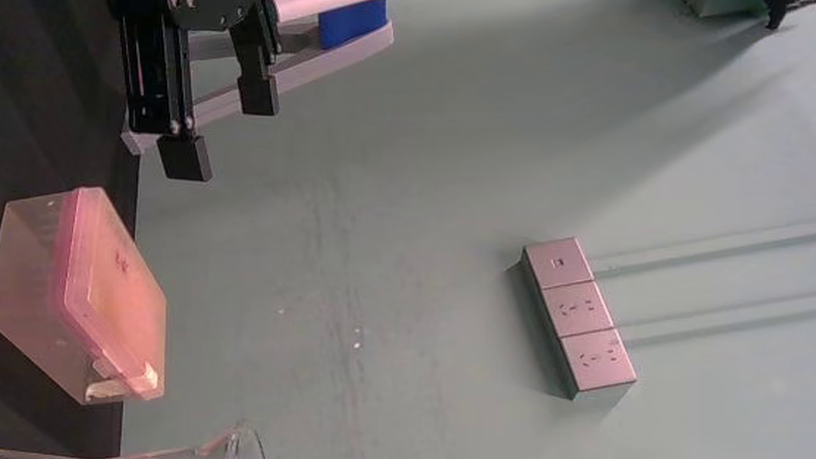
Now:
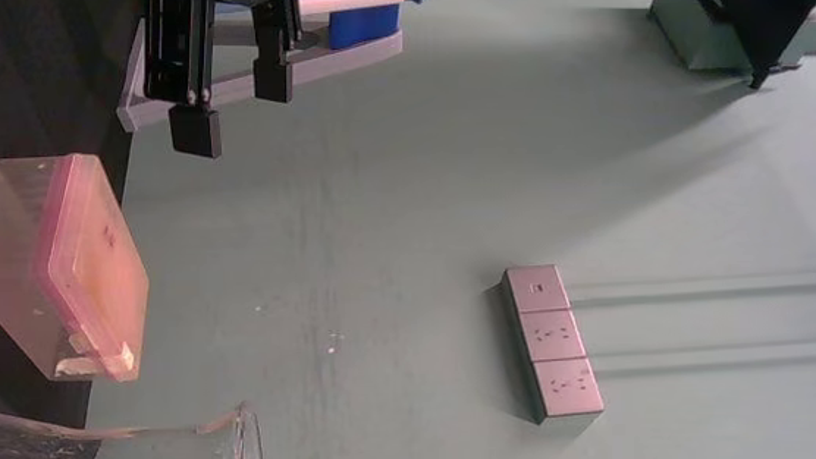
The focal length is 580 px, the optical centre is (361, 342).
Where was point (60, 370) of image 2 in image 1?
[90, 394]
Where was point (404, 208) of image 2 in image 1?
[416, 196]
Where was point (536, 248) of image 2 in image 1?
[554, 222]
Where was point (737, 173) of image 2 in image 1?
[759, 121]
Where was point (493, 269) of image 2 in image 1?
[512, 247]
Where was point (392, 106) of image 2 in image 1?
[395, 94]
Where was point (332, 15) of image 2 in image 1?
[320, 15]
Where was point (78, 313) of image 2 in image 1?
[98, 339]
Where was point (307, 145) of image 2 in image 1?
[314, 144]
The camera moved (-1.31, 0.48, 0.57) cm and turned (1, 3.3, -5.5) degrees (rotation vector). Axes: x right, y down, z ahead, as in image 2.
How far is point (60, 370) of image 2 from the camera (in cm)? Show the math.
In image 1: (90, 394)
Lens distortion: small
With the camera's turn undone = (90, 394) rotated by (-1, -3.3, 5.5) degrees = (43, 377)
Shift in x = 43 − 60 = -17 px
Pixels from centre = 43 − 361 = -318 px
Depth = (focal length × move right − pixels from centre × move ahead) ÷ shift = (580 × (-1.31) − (-318) × 0.57) ÷ (-17) = (-759.8 − (-181.26)) ÷ (-17) = -578.54 ÷ (-17) = 34.0 cm
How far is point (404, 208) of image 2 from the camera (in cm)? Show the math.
In image 1: (416, 196)
Lens distortion: small
With the camera's turn undone = (416, 196) rotated by (-1, -3.3, 5.5) degrees = (395, 212)
Shift in x = 395 − 404 = -9 px, too small to triangulate
Depth by eye ≈ 101.6 cm
